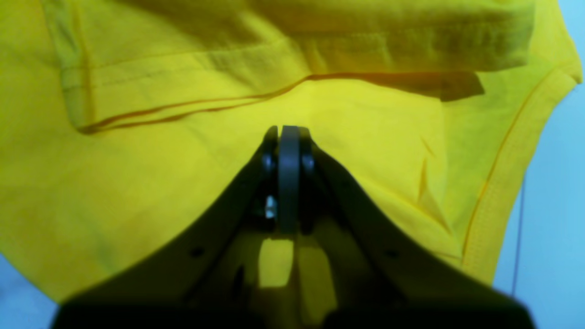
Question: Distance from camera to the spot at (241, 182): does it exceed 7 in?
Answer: no

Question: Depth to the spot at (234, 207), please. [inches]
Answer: It's roughly 2.8 in from the lens.

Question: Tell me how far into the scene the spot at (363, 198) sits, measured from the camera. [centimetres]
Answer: Roughly 7.5 cm.

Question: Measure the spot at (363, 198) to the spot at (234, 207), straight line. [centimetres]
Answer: The distance is about 3.8 cm.

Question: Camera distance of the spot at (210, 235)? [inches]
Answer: Close to 2.4 in.

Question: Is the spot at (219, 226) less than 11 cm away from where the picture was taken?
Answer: yes

